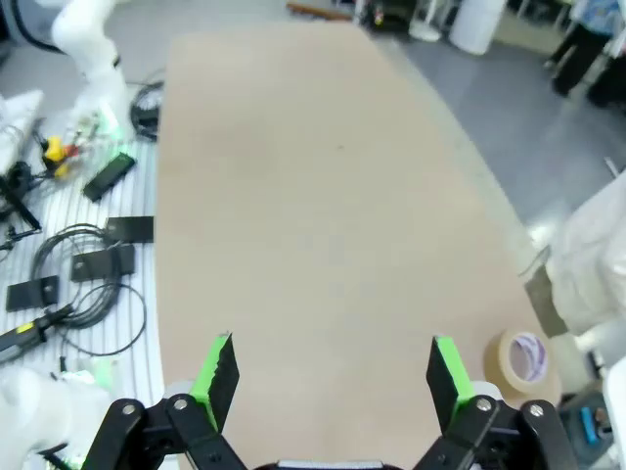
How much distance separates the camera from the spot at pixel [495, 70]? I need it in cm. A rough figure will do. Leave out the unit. 290
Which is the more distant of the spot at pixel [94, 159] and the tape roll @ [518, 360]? spot at pixel [94, 159]
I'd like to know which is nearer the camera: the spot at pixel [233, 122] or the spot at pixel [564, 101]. spot at pixel [233, 122]
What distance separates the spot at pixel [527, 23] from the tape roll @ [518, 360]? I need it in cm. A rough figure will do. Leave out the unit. 570
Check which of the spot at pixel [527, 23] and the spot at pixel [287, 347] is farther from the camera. spot at pixel [527, 23]
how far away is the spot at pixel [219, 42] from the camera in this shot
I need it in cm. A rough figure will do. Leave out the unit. 88
